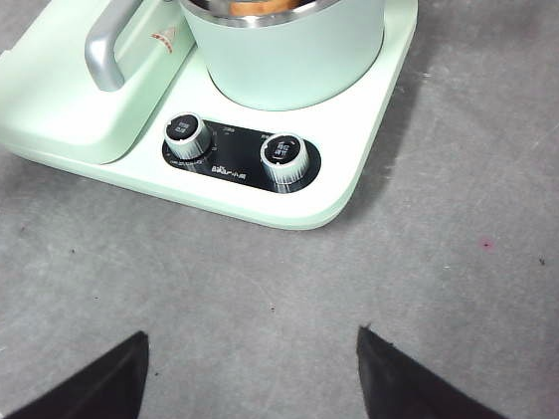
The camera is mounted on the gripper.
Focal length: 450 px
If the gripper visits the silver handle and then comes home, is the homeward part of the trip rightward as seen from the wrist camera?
yes
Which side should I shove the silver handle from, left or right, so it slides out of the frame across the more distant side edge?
left
